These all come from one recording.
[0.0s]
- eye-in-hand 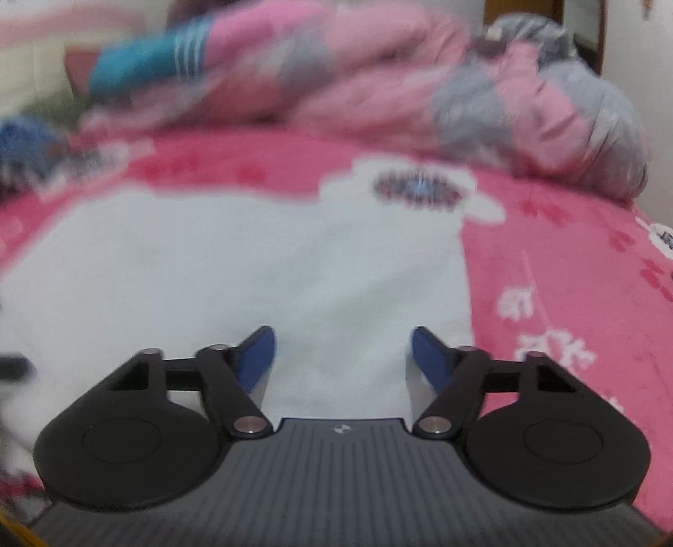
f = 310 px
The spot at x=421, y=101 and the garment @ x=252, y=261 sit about 0.468 m from each other.
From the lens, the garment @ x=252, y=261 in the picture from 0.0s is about 0.212 m away.
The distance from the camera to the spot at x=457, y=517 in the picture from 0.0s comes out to 0.033 m.
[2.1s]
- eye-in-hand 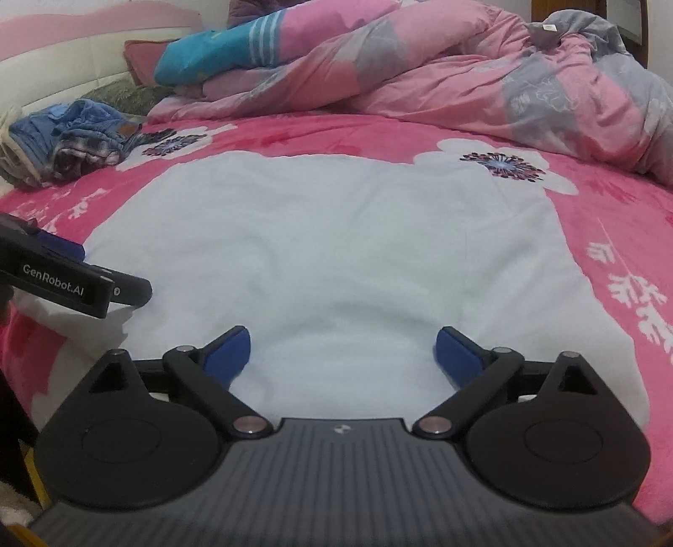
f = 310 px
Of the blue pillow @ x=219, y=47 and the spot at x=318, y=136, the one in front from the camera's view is the spot at x=318, y=136.
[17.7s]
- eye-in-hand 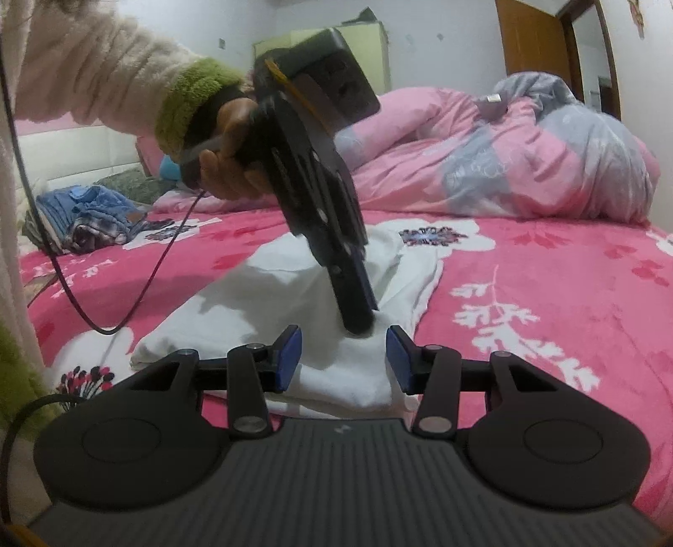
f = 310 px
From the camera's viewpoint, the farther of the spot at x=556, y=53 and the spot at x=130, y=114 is the spot at x=556, y=53.
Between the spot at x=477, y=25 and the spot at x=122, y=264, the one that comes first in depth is the spot at x=122, y=264.
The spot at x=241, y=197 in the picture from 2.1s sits 0.257 m from the camera.
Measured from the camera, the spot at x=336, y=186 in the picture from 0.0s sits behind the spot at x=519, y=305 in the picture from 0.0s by 0.189 m.
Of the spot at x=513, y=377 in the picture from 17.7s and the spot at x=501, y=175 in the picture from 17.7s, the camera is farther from the spot at x=501, y=175 in the picture from 17.7s.
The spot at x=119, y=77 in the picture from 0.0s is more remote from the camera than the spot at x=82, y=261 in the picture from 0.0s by 0.356 m.
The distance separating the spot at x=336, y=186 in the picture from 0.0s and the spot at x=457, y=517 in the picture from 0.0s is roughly 0.394 m.
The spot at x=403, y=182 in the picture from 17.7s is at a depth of 0.673 m.
